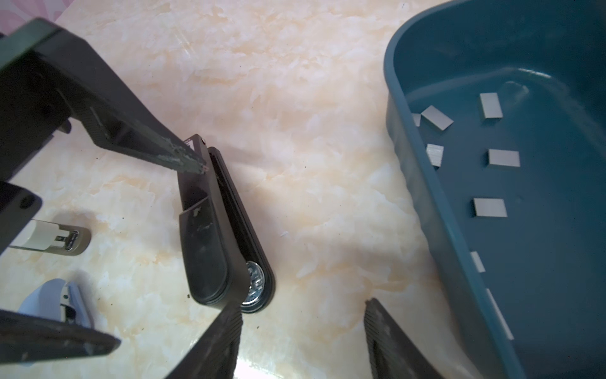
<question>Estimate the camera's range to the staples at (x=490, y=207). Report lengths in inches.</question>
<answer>The camera is 5.9 in from the staples at (x=490, y=207).</answer>
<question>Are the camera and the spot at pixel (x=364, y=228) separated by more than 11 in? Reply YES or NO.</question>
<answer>NO.</answer>
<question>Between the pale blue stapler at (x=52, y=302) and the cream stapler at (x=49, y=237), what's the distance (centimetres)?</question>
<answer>I get 5.4 cm.</answer>
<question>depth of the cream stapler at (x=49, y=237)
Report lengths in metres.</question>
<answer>Roughly 0.189 m.</answer>
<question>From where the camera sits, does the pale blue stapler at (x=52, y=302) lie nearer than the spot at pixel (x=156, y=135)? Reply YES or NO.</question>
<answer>NO.</answer>
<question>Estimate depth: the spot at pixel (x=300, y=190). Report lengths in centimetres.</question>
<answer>Estimated at 19.1 cm.</answer>
